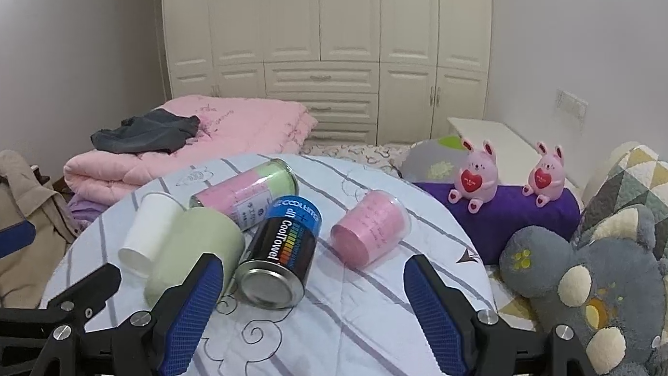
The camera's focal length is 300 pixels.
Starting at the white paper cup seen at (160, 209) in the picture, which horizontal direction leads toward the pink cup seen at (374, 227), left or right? right
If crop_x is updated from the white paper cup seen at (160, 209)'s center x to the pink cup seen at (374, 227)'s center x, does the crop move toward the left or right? right
